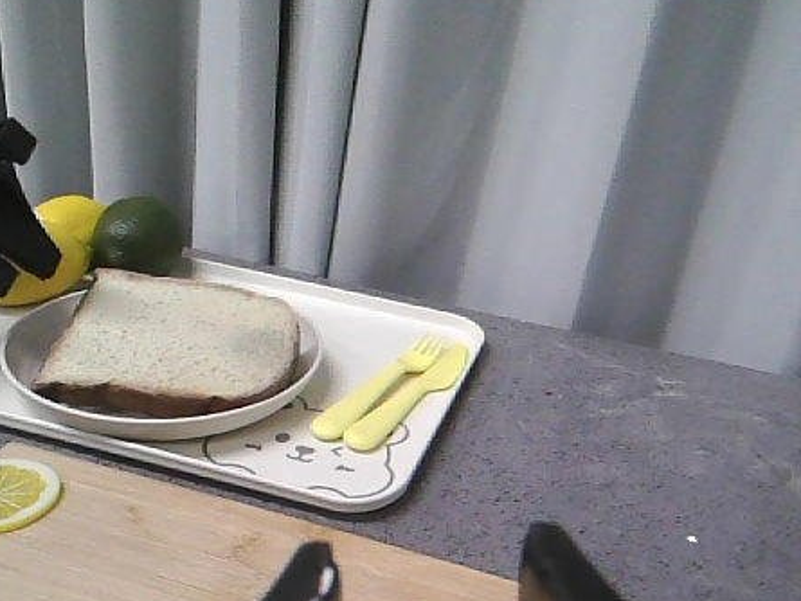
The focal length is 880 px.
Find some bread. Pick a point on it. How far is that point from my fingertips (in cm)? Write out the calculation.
Where the fingertips would meet: pixel (443, 600), depth ~ 11.7 cm
Bread: pixel (152, 346), depth ~ 53.1 cm
Forward = object depth - fingertip depth = 53.1 - 11.7 = 41.4 cm
Right of the fingertips ~ -16.3 cm
Down from the fingertips ~ -3.9 cm
Distance = sqrt(forward**2 + right**2 + down**2) = sqrt(41.4**2 + (-16.3)**2 + (-3.9)**2) = 44.7 cm
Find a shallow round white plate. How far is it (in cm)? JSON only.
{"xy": [27, 340], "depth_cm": 56.7}
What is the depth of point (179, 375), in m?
0.517
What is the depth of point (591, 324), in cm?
75.5
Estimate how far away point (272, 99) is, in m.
0.729
